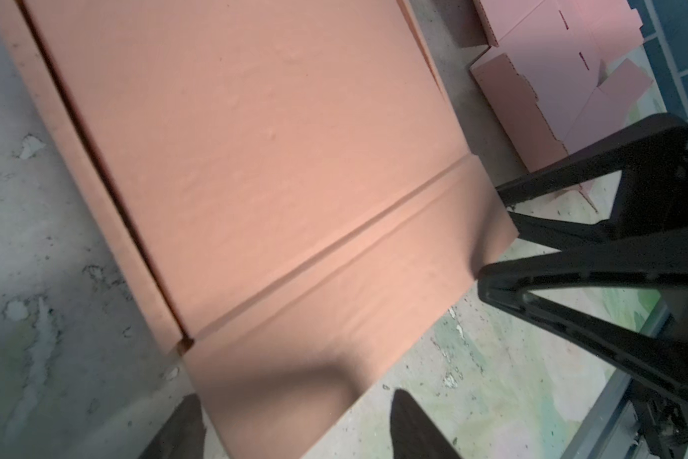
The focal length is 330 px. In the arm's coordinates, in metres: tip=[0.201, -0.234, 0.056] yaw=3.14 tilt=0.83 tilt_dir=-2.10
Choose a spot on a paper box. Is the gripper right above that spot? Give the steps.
Paper box: at (239, 95)
Spot straight below the gripper: (291, 408)
Gap right in the image ≈ -0.017 m
Gap up in the image ≈ 0.088 m
Image right, in the arm's axes = (cos(yaw), sin(yaw)) = (cos(3.14), sin(3.14)) = (-1.000, 0.002)
Image up, in the arm's axes = (-sin(yaw), cos(yaw)) = (-0.002, -1.000)
Move = gap right × image right + gap up × image up = -0.017 × (-1.000, 0.002) + 0.088 × (-0.002, -1.000) = (0.017, -0.088) m
New position = tip + move = (0.201, -0.234) + (0.017, -0.088) = (0.218, -0.322) m
Length of the move = √(0.017² + (-0.088)²) = 0.090 m
Lined up (within 0.02 m)? 0.090 ≥ 0.02, so no
